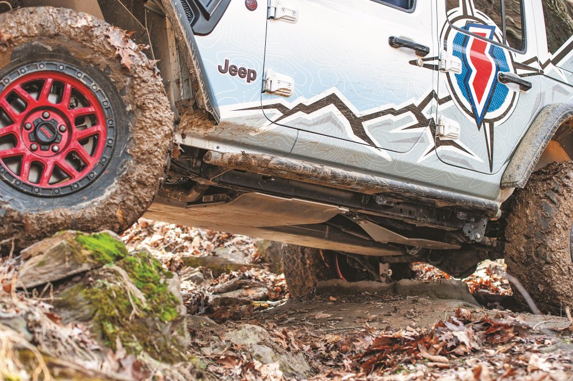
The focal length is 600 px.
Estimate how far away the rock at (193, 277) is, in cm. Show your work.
Edges: (181, 275), (206, 281)
Actual span: about 29.4 cm
Span in pixels = sqrt((206 - 181)^2 + (281 - 275)^2) = 26 px
Depth = focal length * actual span / span in pixels = 600 * 29.4 / 26 = 678.5 cm
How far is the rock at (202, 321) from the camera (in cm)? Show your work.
Edges: (187, 324), (218, 324)
Actual span: about 17.0 cm
Span in pixels = 218 - 187 = 31 px
Depth = focal length * actual span / span in pixels = 600 * 17.0 / 31 = 329.0 cm
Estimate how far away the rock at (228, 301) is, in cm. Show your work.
Edges: (209, 301), (251, 302)
Actual span: about 37.6 cm
Span in pixels = sqrt((251 - 209)^2 + (302 - 301)^2) = 42 px
Depth = focal length * actual span / span in pixels = 600 * 37.6 / 42 = 537.1 cm
